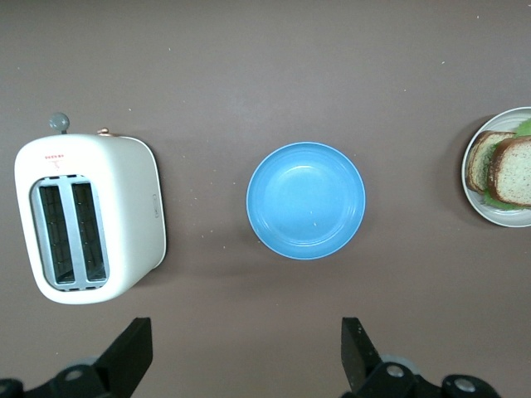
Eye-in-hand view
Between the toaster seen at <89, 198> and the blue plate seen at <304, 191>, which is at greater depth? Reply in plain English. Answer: In terms of distance to the camera, between the toaster seen at <89, 198> and the blue plate seen at <304, 191> the larger belongs to the blue plate.
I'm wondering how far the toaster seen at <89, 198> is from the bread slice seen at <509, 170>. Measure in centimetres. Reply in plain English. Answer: The distance from the bread slice seen at <509, 170> to the toaster seen at <89, 198> is 61.3 cm.
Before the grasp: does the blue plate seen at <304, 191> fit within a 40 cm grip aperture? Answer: yes
